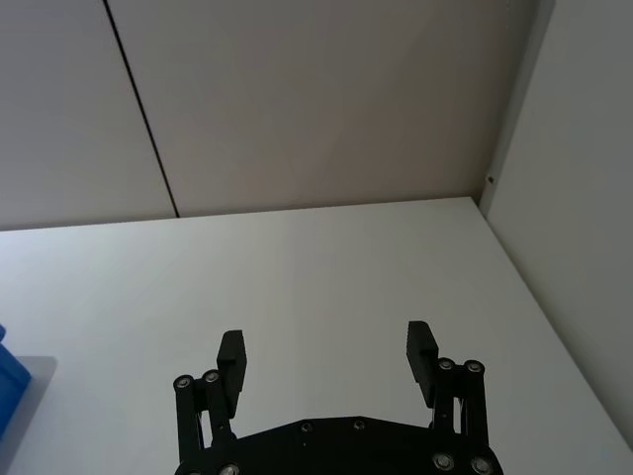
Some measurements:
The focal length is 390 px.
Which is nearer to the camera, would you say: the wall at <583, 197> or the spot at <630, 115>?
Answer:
The spot at <630, 115>.
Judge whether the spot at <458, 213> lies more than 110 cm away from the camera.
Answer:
No.
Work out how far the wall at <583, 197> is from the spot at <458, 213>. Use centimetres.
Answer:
About 18.6 cm.
